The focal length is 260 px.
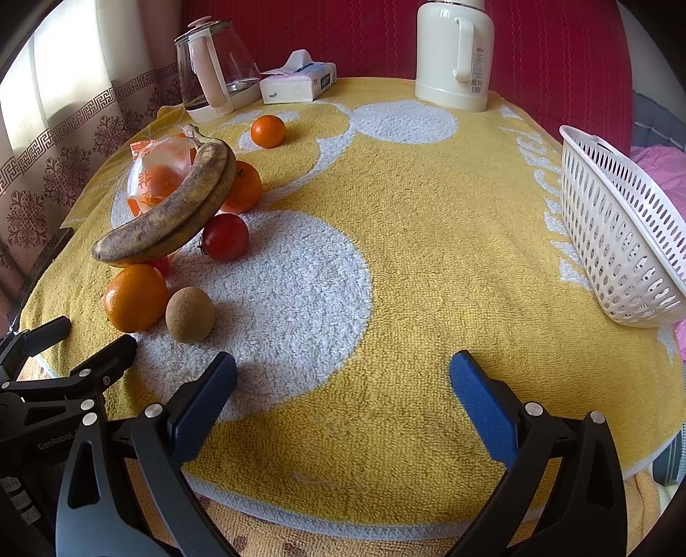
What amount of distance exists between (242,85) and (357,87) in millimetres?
204

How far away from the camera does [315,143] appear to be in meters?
0.245

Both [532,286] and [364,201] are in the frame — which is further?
[364,201]

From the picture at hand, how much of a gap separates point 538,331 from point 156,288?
212mm

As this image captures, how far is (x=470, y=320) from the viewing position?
121 mm

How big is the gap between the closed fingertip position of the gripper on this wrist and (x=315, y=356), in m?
0.017

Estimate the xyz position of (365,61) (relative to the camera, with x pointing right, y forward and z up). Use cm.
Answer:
(7.5, 58.5, 65.9)

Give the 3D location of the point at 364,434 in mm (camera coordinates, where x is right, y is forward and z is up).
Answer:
(10, 92, -61)

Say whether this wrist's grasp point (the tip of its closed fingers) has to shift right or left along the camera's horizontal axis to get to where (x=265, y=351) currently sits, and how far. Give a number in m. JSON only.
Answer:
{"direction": "left", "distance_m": 0.037}

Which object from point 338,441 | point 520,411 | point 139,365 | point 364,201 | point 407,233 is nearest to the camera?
point 520,411

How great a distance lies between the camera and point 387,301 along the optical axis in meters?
0.132

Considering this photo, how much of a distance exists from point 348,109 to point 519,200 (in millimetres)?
243

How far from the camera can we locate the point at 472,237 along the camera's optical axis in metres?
0.154

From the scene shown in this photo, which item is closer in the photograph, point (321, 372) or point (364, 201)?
point (321, 372)

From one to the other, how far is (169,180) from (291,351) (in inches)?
6.83

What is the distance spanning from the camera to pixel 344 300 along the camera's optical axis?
0.134 meters

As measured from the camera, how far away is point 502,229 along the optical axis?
156 millimetres

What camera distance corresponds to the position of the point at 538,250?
0.144m

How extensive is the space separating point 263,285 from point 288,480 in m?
0.102

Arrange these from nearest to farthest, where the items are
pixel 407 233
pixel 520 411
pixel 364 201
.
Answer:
1. pixel 520 411
2. pixel 407 233
3. pixel 364 201

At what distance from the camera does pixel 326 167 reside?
21.2cm

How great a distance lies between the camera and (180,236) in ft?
0.418

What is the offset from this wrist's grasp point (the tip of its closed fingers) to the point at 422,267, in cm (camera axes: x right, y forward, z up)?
(4.5, 1.3, 4.4)

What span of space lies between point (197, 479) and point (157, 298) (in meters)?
0.098

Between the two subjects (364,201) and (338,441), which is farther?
(364,201)

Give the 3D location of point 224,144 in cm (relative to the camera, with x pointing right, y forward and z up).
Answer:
(-7.6, 14.5, 9.0)

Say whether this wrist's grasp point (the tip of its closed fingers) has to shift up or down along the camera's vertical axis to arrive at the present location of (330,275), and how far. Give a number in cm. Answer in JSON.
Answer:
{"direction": "up", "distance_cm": 3.9}
